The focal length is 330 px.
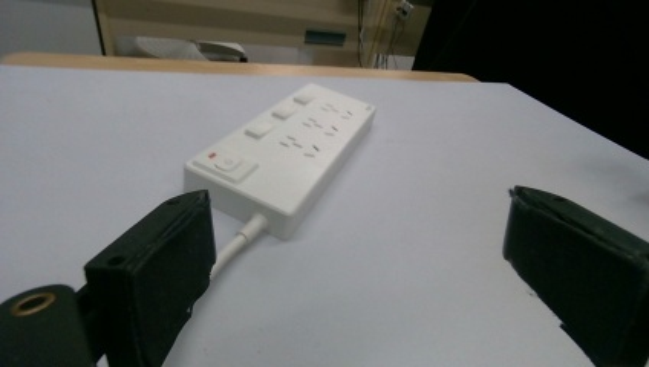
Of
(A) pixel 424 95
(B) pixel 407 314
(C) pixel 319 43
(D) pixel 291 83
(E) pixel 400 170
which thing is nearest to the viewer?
(B) pixel 407 314

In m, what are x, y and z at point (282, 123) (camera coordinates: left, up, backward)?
(0.039, 0.055, -0.303)

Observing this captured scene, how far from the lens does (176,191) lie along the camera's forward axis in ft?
0.791

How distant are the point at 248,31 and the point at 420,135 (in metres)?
1.320

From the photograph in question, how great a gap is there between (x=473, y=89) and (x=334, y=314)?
54.7 cm

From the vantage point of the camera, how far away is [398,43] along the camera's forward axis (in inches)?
69.98

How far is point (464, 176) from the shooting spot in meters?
0.349

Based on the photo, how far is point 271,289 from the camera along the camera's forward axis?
0.196 meters

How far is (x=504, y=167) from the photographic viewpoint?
1.265ft

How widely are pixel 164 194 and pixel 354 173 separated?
0.160 m

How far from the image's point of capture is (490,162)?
15.25 inches

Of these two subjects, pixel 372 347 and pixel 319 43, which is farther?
pixel 319 43

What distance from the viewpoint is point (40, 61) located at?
38.6 centimetres

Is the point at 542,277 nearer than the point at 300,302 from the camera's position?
Yes

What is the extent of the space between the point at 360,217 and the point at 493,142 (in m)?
0.271

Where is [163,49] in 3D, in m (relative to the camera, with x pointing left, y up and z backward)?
(0.871, 0.722, -1.776)

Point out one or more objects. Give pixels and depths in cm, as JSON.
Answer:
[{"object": "power strip", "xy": [283, 156], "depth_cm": 26.2}]

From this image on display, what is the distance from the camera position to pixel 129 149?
0.267m
